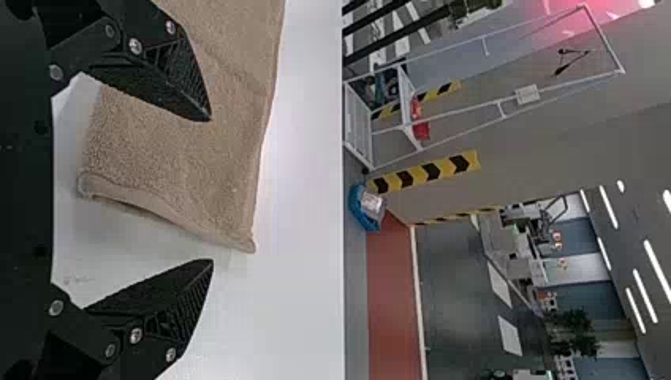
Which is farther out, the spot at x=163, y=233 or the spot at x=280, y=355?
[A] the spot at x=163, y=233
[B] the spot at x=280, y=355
B
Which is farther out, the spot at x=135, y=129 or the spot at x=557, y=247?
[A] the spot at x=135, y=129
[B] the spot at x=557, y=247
B
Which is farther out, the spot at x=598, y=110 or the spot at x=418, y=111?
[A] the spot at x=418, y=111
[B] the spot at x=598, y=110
A
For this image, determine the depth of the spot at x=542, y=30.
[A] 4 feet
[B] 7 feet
B
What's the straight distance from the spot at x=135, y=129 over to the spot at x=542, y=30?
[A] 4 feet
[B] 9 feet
B
